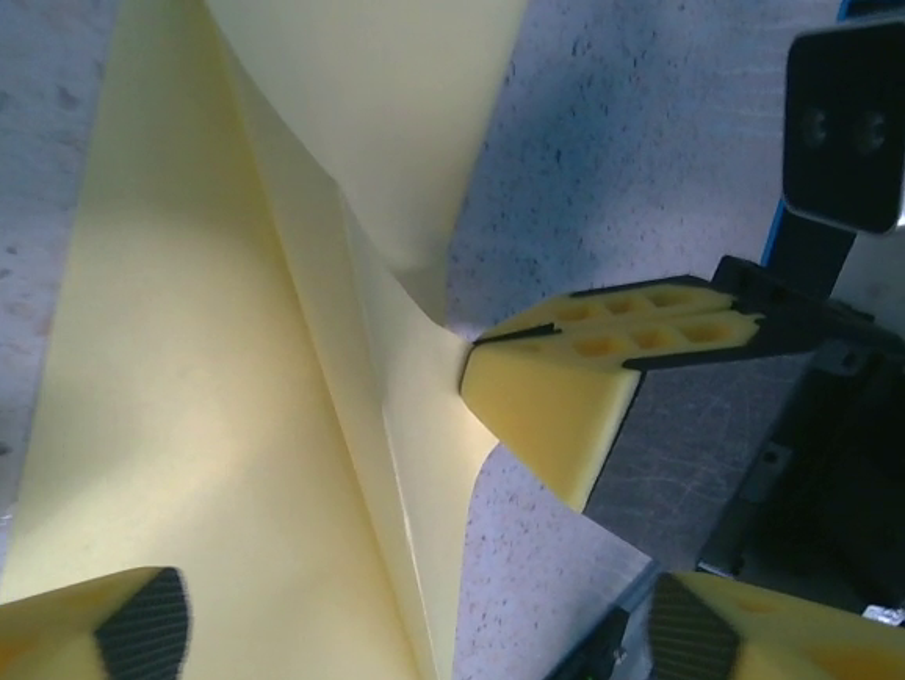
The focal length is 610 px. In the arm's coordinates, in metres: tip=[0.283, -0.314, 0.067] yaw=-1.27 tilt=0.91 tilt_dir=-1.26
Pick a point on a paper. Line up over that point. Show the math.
Paper: at (266, 439)
Going straight down, the gripper lands at: (200, 465)
Error right in the picture ≈ 0.016 m
Error up in the picture ≈ -0.001 m
Picture right, in the arm's axes = (cos(yaw), sin(yaw)) = (cos(-1.27), sin(-1.27)) = (0.296, -0.955)
Picture up, in the arm's axes = (-sin(yaw), cos(yaw)) = (0.955, 0.296)
Move = error right * picture right + error up * picture up = 0.016 * (0.296, -0.955) + (-0.001) * (0.955, 0.296) = (0.004, -0.016) m
Goal = tip + move = (0.283, -0.314) + (0.004, -0.016) = (0.287, -0.330) m
Distance to move = sqrt(0.004^2 + (-0.016)^2) = 0.016 m
Already lined up (within 0.02 m)? 0.016 < 0.02, so yes
